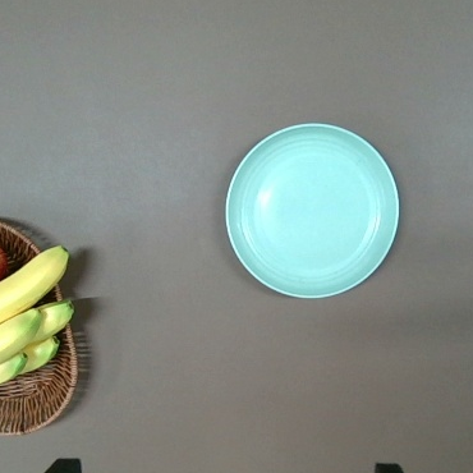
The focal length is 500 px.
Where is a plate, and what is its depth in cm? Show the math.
Pixel: (311, 212)
Edges: (312, 124), (312, 297)
Size in pixels = 297 - 124 = 173 px
Real size ~ 19.7 cm
Depth = focal length * real size / size in pixels = 500 * 19.7 / 173 = 56.9 cm
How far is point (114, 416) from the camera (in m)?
0.654
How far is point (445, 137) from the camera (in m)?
0.571
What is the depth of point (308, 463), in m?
0.658
